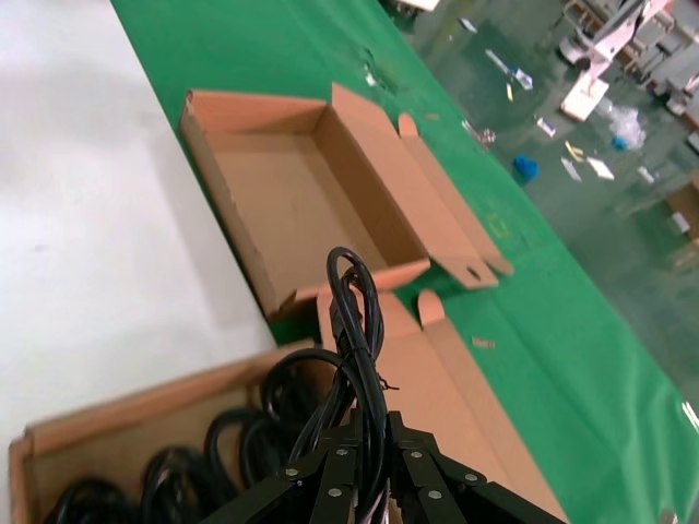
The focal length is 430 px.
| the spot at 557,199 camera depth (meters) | 2.75 |
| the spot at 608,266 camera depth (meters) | 2.63 |
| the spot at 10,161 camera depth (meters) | 0.34 |
